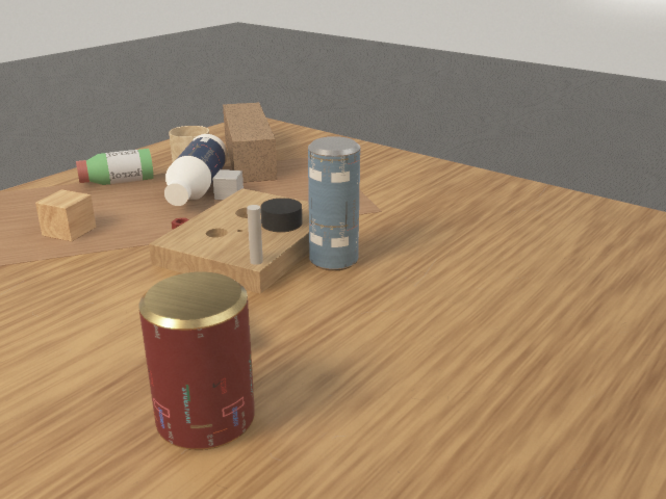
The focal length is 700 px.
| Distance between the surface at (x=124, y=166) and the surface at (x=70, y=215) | 17.1 centimetres |
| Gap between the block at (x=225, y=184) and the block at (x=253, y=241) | 2.1 centimetres |
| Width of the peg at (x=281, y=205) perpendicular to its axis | 4.6 centimetres |
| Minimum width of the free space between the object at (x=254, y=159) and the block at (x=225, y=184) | 3.2 centimetres |
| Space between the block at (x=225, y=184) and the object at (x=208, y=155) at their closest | 0.5 centimetres |
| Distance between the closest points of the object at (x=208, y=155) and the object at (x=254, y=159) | 0.5 centimetres |
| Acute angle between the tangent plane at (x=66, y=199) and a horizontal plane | 0 degrees |
